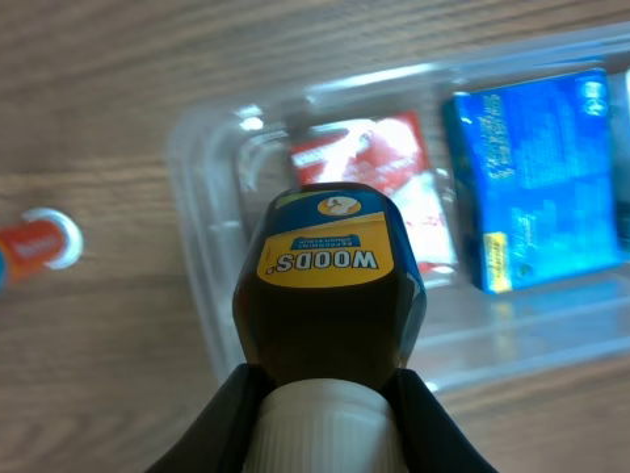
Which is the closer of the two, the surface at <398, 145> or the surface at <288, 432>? The surface at <288, 432>
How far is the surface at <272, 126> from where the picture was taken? 25.5 centimeters
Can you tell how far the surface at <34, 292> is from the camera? 26.6 centimeters
